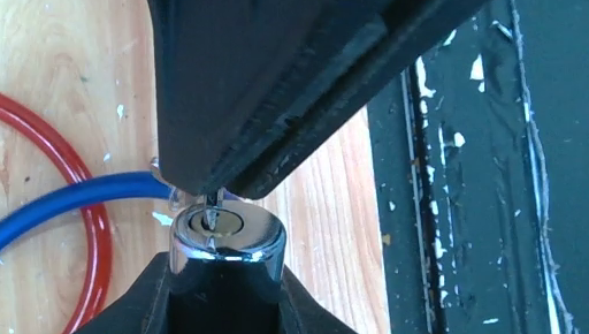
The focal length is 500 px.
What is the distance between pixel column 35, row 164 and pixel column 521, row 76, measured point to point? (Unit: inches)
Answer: ~11.0 in
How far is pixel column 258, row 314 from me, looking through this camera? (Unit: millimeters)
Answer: ~102 mm
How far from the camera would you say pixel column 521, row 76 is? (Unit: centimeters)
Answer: ~31.3 cm
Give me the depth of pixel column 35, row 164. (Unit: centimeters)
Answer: ~24.8 cm
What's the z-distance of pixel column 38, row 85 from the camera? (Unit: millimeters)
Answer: ~255 mm
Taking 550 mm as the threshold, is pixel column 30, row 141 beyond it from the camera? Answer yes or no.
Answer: no
